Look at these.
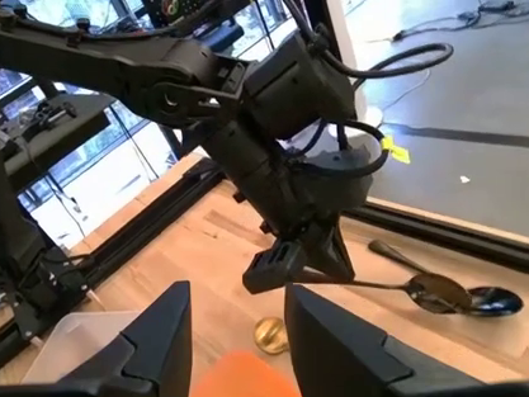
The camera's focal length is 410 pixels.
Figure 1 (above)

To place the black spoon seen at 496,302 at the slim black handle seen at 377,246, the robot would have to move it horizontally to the left in the image.
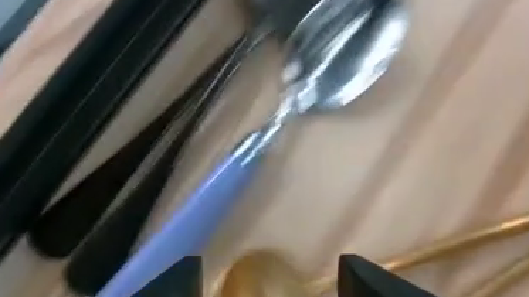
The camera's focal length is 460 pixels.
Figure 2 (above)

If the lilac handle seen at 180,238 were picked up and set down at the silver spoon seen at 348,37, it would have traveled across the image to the right.
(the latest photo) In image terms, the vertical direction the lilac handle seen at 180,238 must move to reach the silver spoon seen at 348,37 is up.
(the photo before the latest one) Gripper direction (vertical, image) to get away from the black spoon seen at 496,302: up.
